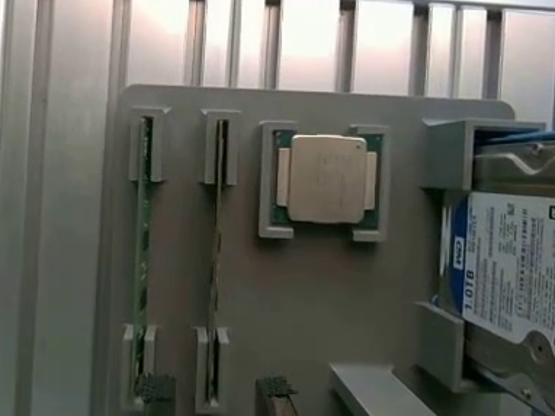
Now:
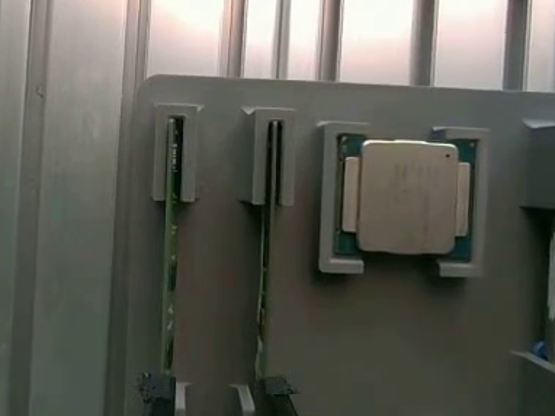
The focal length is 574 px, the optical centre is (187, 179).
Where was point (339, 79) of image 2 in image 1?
[278, 87]
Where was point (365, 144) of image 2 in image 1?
[294, 138]
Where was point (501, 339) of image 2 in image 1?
[406, 292]
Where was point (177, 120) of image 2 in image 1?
[148, 119]
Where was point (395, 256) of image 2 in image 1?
[321, 226]
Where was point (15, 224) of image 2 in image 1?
[23, 201]
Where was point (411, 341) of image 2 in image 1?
[334, 292]
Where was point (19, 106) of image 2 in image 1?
[26, 109]
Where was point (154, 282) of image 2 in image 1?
[132, 247]
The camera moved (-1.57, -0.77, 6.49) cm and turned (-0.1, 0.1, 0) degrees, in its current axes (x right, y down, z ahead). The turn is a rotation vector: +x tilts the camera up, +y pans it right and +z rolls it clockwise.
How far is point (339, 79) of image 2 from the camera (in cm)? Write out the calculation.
Match in image 1: (278, 87)
Lens distortion: small
Corrected for the turn = (278, 87) rotated by (0.1, -0.1, 0) degrees = (277, 86)
Shift in x = 277 - 339 = -62 px
Pixels from centre = 277 - 187 = 90 px
Depth = (focal length * move right - pixels from centre * move ahead) / shift = (574 * (-1.57) - 90 * 6.49) / (-62) = (-901.18 - 584.1) / (-62) = -1485.28 / (-62) = 24.0 cm
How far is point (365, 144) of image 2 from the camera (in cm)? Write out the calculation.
Match in image 1: (294, 138)
Lens distortion: small
Corrected for the turn = (294, 138) rotated by (0.1, -0.1, 0) degrees = (293, 137)
Shift in x = 293 - 365 = -72 px
Pixels from centre = 293 - 187 = 106 px
Depth = (focal length * move right - pixels from centre * move ahead) / shift = (574 * (-1.57) - 106 * 6.49) / (-72) = (-901.18 - 687.94) / (-72) = -1589.12 / (-72) = 22.1 cm
